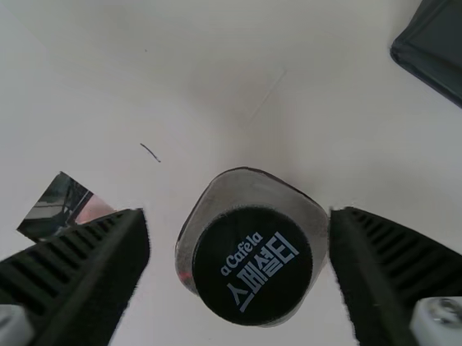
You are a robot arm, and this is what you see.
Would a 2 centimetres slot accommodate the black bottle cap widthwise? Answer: no
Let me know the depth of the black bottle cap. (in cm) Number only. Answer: 10.2
